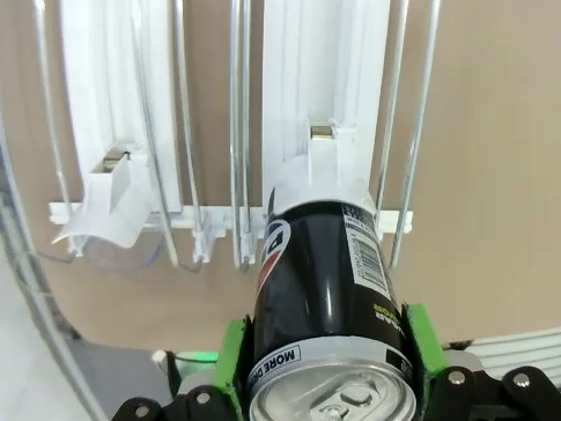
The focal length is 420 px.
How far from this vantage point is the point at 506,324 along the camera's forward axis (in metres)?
0.323

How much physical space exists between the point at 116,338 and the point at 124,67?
0.232m

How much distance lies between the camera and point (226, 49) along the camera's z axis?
214mm

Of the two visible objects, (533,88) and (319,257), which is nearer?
(319,257)

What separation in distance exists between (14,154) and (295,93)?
0.645ft

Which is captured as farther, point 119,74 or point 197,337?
point 197,337

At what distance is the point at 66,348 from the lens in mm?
1678

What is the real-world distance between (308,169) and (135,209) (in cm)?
9.9

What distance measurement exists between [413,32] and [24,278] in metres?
1.723

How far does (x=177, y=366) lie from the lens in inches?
21.04

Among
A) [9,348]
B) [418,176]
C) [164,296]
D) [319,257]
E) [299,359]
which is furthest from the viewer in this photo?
[9,348]

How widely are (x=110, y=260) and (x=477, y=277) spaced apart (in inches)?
10.93

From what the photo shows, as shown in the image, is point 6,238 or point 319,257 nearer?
point 319,257

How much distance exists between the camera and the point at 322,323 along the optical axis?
0.117 meters

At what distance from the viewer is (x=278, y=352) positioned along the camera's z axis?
11.5cm

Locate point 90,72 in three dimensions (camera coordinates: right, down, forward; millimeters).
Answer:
(-110, -79, 216)

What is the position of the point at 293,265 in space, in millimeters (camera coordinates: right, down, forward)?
(4, 19, 141)

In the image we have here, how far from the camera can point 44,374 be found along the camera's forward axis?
61.76 inches

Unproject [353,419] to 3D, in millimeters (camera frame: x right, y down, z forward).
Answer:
(22, 65, 118)

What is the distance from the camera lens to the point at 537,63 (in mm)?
210

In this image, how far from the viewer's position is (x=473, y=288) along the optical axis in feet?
0.986

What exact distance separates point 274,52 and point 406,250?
161mm

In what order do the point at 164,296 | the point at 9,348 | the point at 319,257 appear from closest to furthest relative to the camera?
the point at 319,257
the point at 164,296
the point at 9,348
